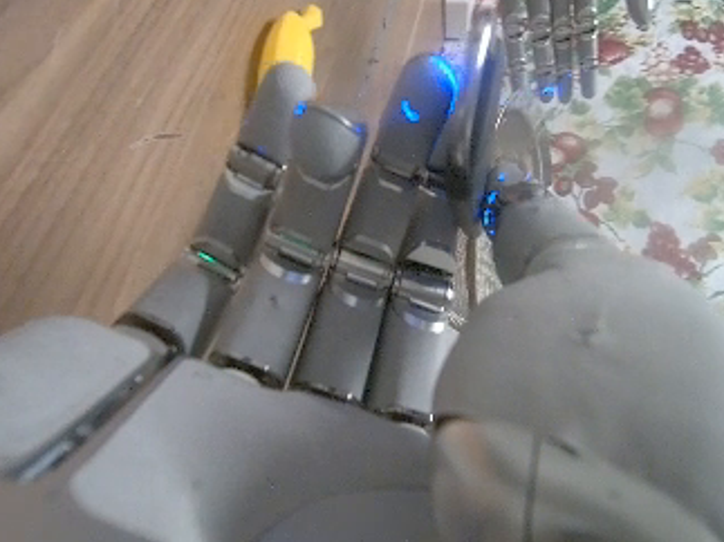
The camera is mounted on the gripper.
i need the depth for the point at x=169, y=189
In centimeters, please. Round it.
26 centimeters.

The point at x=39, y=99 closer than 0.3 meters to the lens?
Yes.

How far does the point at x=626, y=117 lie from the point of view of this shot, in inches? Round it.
30 inches.

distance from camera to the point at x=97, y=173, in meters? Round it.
0.21 meters.

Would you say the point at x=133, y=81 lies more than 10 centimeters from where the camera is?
Yes.

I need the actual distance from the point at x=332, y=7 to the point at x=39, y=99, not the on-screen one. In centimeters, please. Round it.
29 centimeters.

